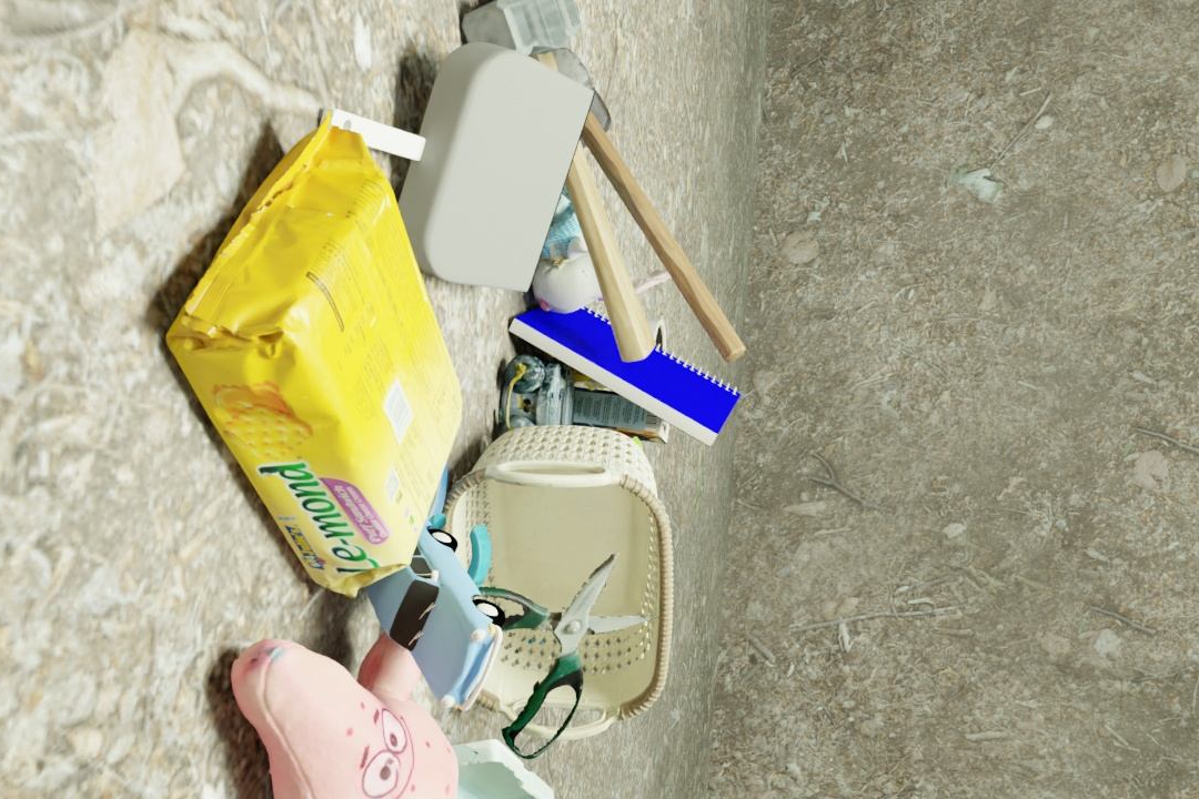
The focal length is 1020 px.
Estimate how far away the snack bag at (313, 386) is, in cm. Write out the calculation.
Edges: (245, 205), (424, 525)
Physical size ≈ 20.6 cm
Apparent size = √((424 − 245)² + (525 − 205)²) = 367 px
Distance = focal length × physical size / apparent size = 1020 × 20.6 / 367 = 57.3 cm
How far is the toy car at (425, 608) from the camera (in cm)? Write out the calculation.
Edges: (374, 582), (472, 705)
Physical size ≈ 9.6 cm
Apparent size = √((472 − 374)² + (705 − 582)²) = 157 px
Distance = focal length × physical size / apparent size = 1020 × 9.6 / 157 = 62.4 cm
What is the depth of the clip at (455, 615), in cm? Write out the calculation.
Edges: (452, 548), (446, 704)
Physical size ≈ 10.8 cm
Apparent size = √((452 − 446)² + (704 − 548)²) = 156 px
Distance = focal length × physical size / apparent size = 1020 × 10.8 / 156 = 70.6 cm
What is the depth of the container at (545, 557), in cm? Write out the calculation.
Edges: (563, 426), (563, 739)
Physical size ≈ 25.9 cm
Apparent size = 739 − 426 = 313 px
Distance = focal length × physical size / apparent size = 1020 × 25.9 / 313 = 84.4 cm
